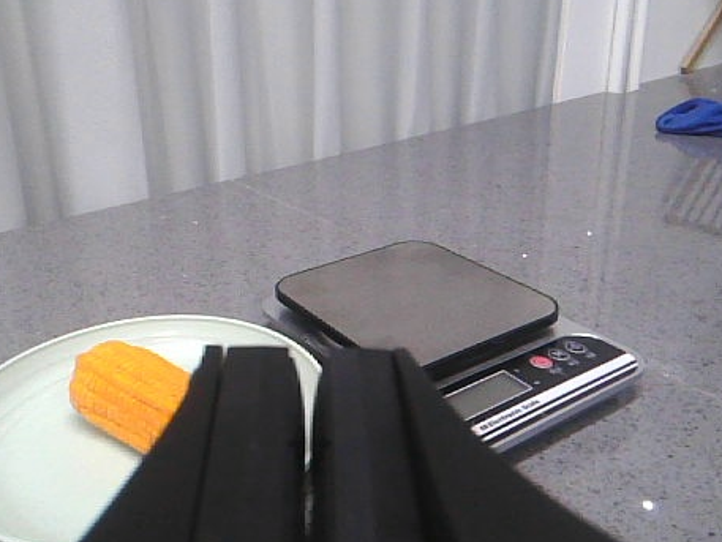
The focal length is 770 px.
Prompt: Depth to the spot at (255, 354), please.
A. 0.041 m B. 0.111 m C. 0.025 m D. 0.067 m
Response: B

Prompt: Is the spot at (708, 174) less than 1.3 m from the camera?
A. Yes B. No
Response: A

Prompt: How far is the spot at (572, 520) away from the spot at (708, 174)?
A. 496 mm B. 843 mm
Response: B

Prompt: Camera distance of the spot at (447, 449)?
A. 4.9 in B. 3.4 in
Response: B

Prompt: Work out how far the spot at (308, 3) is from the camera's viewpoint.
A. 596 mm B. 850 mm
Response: B

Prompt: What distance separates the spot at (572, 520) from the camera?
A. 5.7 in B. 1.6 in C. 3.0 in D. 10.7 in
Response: C

